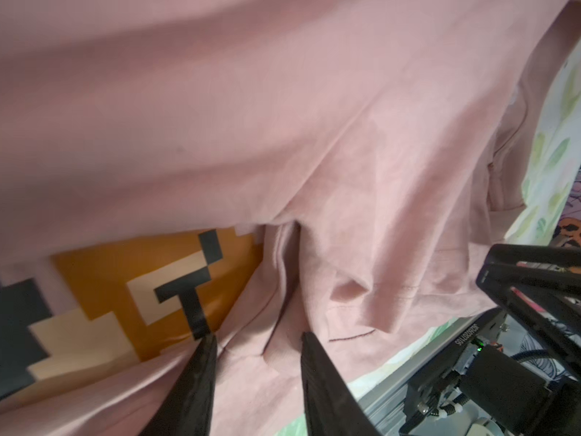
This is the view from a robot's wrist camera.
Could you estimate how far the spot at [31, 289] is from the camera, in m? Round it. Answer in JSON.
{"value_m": 0.06}
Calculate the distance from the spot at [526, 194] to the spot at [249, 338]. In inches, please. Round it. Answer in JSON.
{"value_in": 13}
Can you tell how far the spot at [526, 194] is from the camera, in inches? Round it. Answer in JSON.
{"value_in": 11}
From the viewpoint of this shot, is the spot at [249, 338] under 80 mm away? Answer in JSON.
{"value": false}
